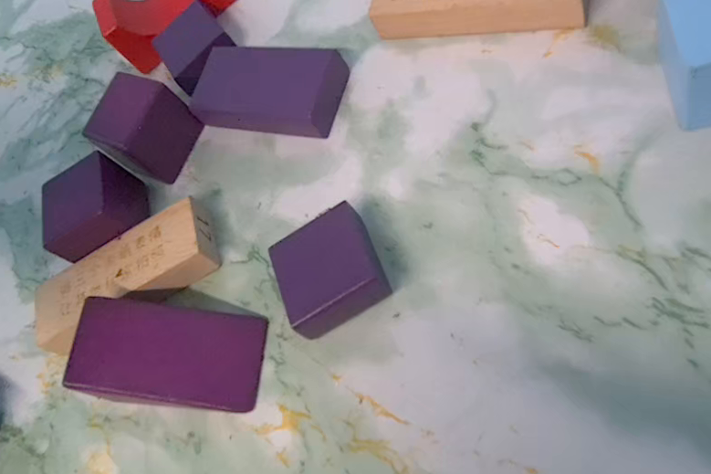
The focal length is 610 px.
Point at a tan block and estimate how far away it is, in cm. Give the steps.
Pixel: (164, 255)
Opposite edges: (35, 325), (212, 228)
Size in the image = √((212 - 35)² + (325 - 228)²) = 202 px
True size ≈ 7.7 cm
Distance from the camera = focal length · true size / size in the image = 610 · 7.7 / 202 = 23.3 cm
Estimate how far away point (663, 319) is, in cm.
15.8
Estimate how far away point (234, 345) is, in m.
0.202
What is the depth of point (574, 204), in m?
0.180
